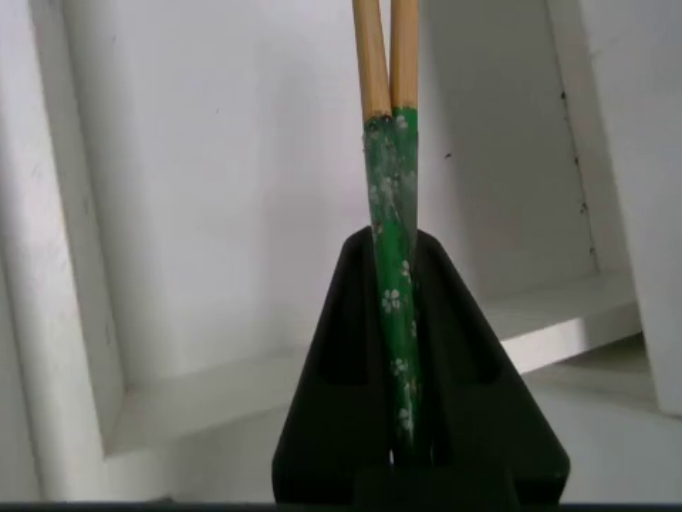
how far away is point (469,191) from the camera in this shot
37.4cm
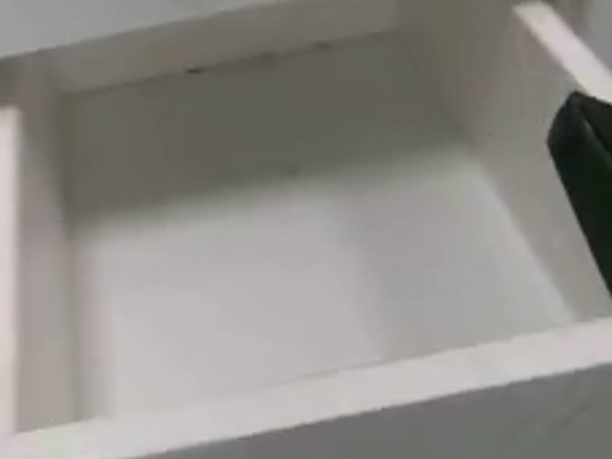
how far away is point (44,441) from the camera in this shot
28.9cm
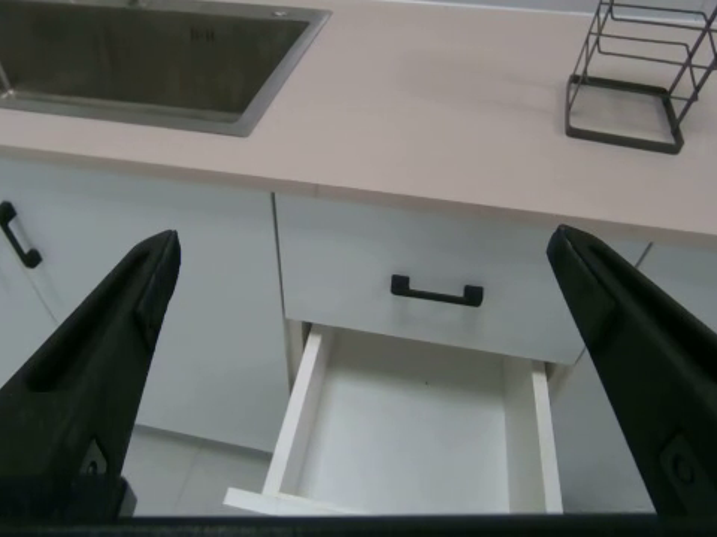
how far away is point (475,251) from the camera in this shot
52.3cm
